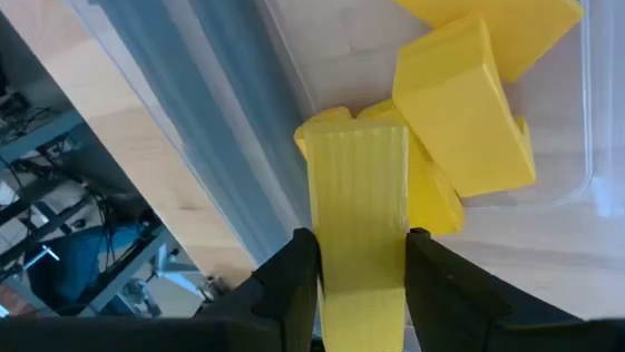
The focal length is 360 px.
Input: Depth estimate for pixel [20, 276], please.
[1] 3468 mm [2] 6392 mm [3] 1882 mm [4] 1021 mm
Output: [4]
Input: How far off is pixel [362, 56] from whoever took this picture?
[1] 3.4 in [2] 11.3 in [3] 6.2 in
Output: [3]
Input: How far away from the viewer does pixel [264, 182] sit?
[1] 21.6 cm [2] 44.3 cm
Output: [1]
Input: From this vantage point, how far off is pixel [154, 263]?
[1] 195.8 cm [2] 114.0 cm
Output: [1]
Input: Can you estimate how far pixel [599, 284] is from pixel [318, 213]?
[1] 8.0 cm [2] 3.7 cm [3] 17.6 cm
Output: [3]
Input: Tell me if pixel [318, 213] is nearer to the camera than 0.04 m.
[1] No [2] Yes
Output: [1]
